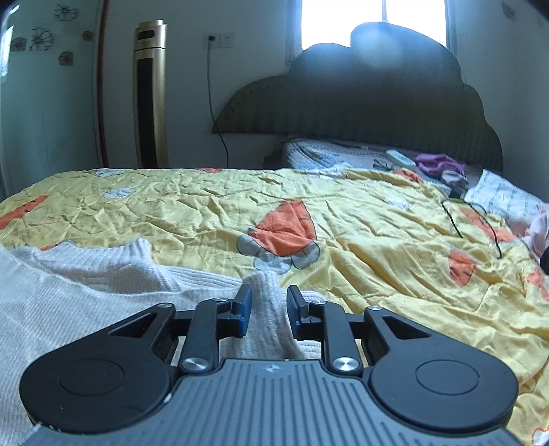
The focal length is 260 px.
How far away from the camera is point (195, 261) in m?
0.281

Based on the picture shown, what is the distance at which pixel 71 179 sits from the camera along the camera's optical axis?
1.795 ft

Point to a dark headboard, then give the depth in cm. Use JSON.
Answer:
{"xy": [377, 96], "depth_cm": 120.3}

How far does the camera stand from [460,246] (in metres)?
0.319

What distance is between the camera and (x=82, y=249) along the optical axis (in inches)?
10.32

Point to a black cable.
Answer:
(492, 229)

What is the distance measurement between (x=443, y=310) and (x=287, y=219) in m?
0.252

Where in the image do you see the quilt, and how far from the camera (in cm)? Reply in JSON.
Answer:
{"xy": [377, 240], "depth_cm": 30.8}

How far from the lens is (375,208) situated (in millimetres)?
448

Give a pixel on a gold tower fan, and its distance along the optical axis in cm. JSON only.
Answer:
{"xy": [151, 93], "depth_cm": 79.3}

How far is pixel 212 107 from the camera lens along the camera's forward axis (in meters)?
1.238

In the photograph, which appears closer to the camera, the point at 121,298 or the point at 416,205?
the point at 121,298

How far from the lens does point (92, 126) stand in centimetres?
117.2

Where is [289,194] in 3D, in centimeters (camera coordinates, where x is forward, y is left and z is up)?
(48.6, -3.6, 6.6)

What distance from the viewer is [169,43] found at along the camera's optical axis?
1.051m

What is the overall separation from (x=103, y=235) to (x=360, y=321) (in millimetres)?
362

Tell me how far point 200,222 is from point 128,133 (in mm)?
1333

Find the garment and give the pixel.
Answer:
(86, 285)

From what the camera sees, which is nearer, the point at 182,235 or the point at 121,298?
the point at 121,298

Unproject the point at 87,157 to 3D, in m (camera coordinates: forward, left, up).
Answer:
(1.179, 1.080, 0.425)

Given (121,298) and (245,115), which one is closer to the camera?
(121,298)

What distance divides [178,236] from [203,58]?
4.045 ft
